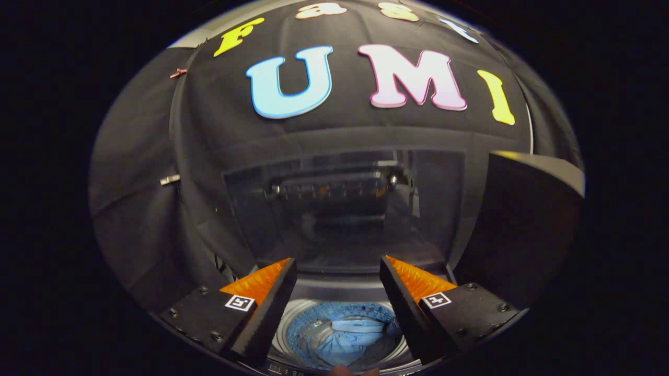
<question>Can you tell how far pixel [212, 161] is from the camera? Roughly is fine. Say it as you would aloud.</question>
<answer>Fifty-seven centimetres.</answer>
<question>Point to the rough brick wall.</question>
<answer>Rough brick wall not found.</answer>
